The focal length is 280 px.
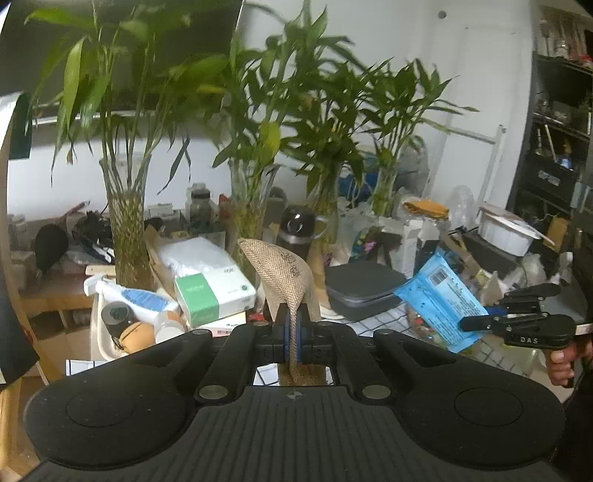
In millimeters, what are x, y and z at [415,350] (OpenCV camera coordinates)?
(41, 35, 81)

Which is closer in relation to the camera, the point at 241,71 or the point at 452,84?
the point at 241,71

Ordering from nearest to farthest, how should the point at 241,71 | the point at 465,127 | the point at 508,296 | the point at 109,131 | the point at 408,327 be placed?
the point at 508,296, the point at 109,131, the point at 241,71, the point at 408,327, the point at 465,127

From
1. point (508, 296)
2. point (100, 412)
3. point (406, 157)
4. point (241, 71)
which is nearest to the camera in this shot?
point (100, 412)

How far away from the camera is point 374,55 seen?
112.1 cm

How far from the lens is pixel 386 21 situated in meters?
1.04

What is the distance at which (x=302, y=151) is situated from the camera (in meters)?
0.54

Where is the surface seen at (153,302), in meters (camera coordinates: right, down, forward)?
(-0.267, 0.106, 0.467)

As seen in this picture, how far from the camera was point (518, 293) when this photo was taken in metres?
0.27

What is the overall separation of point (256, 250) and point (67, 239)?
787mm

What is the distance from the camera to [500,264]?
67.7 centimetres

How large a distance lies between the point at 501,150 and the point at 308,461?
57.24 inches

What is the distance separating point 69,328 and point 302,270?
2.853 ft

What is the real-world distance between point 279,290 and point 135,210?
1.463ft

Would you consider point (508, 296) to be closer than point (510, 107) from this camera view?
Yes

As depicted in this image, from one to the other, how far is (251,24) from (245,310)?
1036 mm

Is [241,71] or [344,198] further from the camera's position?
[344,198]

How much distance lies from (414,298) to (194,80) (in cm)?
45.6

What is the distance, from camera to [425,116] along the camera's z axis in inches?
50.55

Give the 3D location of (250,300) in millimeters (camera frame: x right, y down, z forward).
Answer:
(-81, 102, 506)

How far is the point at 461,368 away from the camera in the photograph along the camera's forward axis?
6.1cm

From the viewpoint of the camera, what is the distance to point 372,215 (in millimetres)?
833

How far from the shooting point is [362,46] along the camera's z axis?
1.07 meters
